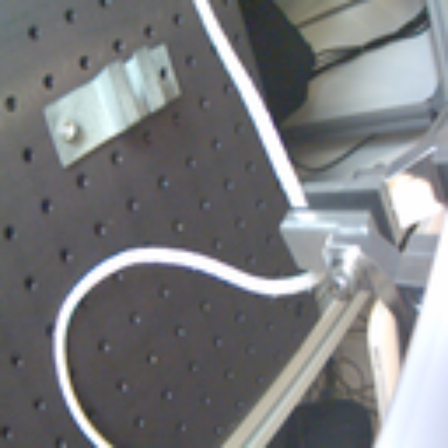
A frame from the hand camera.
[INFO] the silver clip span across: 0.03 m
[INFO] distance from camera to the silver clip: 0.22 m
